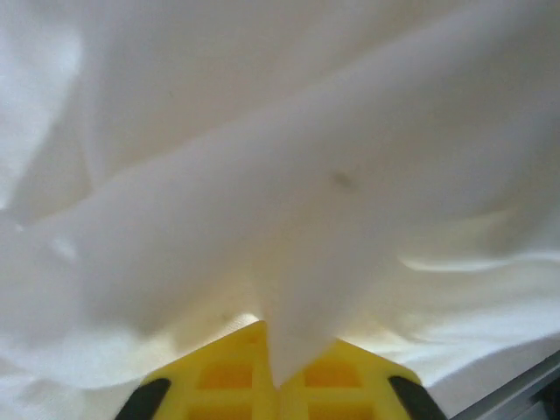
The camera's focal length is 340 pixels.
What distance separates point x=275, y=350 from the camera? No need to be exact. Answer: 7 centimeters, roughly.
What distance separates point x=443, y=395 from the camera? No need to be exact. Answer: 28 centimeters, roughly.
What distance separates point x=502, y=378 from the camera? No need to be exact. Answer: 30 centimeters, roughly.
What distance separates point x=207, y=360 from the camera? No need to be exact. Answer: 7 centimeters, roughly.
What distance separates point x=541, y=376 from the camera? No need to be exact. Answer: 32 centimeters, roughly.
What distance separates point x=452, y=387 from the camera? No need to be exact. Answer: 29 centimeters, roughly.
